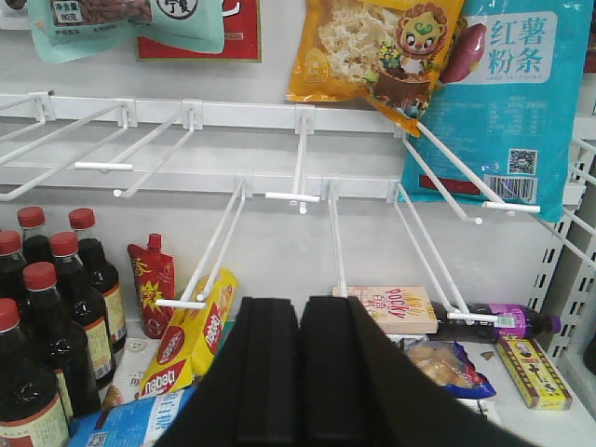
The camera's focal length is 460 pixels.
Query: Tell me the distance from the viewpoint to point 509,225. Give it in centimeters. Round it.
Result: 72 cm
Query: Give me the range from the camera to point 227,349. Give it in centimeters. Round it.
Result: 10 cm
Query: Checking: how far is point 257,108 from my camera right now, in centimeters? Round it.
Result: 60 cm
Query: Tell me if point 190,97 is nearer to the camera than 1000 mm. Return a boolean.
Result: true
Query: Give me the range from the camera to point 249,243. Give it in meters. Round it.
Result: 0.73 m
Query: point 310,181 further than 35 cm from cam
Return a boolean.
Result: true
